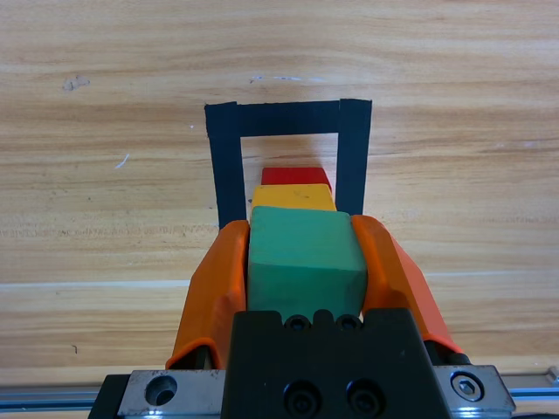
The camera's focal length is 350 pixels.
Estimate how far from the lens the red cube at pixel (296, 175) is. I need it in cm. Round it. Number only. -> 22
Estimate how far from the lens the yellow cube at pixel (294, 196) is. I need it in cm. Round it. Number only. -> 18
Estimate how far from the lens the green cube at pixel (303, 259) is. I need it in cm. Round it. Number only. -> 11
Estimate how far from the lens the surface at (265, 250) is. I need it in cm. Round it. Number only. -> 12
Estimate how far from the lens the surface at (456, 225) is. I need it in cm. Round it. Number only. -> 25
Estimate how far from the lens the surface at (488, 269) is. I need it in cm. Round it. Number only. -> 26
